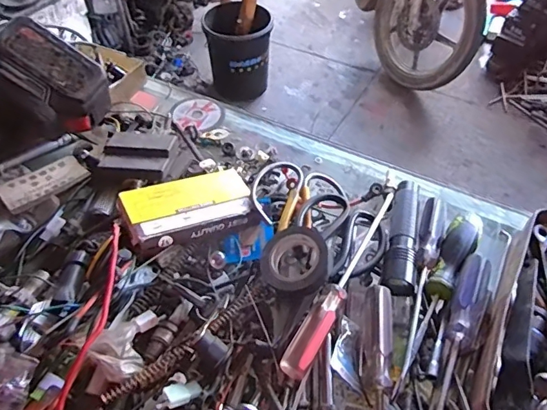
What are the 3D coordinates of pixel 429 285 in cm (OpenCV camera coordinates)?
(15.4, 8.0, 46.2)

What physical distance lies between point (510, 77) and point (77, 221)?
2.236 metres

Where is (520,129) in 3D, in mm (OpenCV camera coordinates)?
(1081, -331, 2051)

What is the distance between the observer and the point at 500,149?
78.63 inches

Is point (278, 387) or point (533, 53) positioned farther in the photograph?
point (533, 53)

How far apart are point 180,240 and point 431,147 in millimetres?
1712

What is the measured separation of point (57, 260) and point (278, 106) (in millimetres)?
1781

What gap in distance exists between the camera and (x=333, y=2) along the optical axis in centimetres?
273.1

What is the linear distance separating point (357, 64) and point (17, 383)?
7.168 ft

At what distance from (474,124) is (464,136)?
0.094 metres

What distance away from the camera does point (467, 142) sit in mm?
2015

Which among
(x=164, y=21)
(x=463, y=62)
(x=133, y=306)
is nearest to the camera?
(x=133, y=306)

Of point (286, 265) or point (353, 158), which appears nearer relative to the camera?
point (286, 265)

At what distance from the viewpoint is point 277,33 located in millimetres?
2494

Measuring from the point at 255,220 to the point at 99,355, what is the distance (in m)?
0.205

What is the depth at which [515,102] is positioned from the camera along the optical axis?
210.4 cm

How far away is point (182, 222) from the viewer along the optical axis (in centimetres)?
47.1

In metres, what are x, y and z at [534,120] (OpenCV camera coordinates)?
(1.138, -0.370, 2.047)

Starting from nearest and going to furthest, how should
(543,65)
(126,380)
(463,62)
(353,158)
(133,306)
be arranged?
1. (126,380)
2. (133,306)
3. (353,158)
4. (463,62)
5. (543,65)

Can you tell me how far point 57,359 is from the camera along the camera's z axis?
1.332ft

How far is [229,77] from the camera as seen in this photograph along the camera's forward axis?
2.048m

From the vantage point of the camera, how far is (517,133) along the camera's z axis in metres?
2.043
